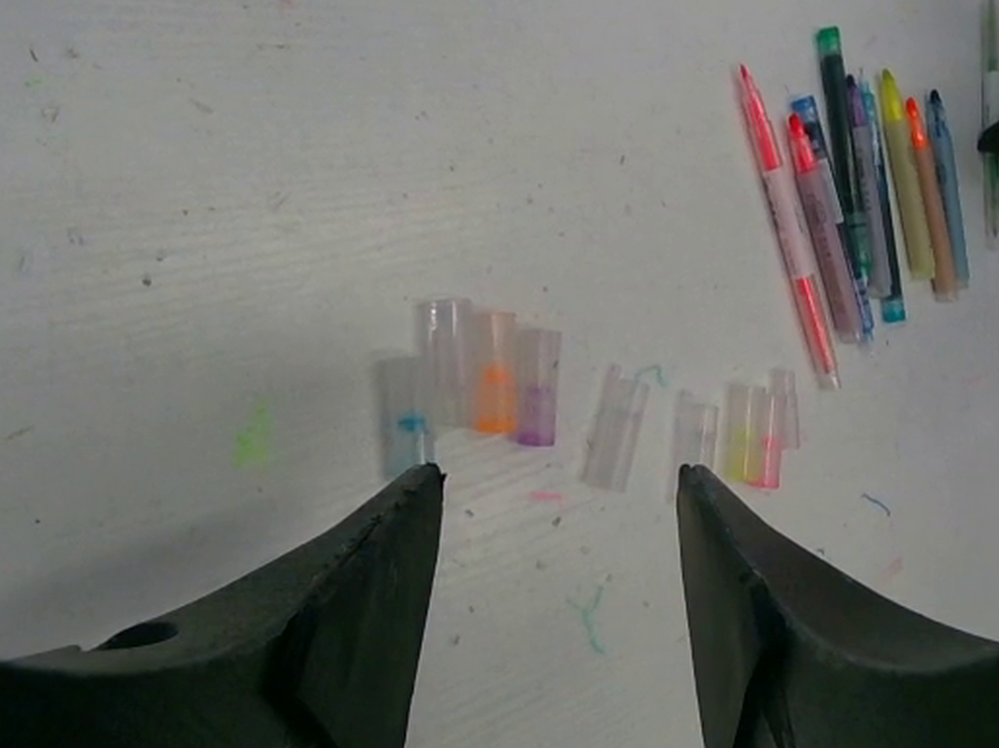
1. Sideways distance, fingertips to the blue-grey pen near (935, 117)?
Right by 18.3 centimeters.
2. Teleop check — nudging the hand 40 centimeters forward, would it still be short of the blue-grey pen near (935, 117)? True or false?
False.
